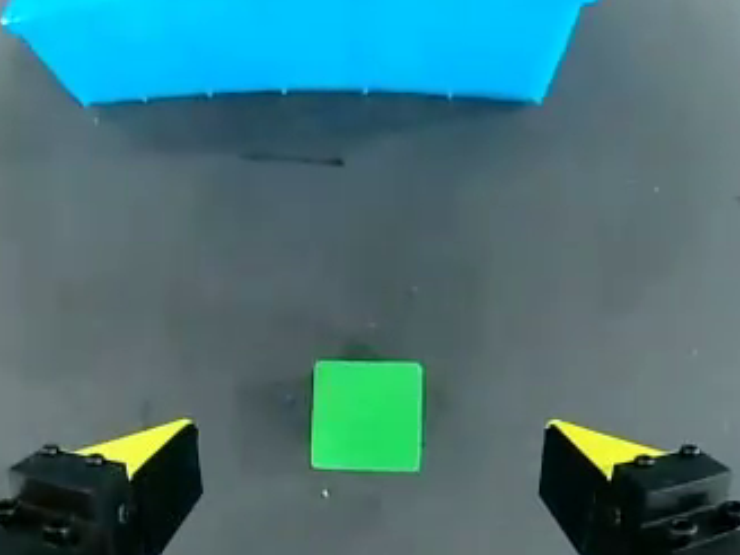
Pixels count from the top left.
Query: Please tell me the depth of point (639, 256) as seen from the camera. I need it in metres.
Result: 0.157m
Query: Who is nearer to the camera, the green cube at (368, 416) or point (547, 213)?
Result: the green cube at (368, 416)
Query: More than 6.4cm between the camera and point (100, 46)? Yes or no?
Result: yes
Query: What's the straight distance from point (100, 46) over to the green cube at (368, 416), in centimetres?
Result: 16.9cm
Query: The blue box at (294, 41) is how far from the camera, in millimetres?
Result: 156mm
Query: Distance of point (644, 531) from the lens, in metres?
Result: 0.064m
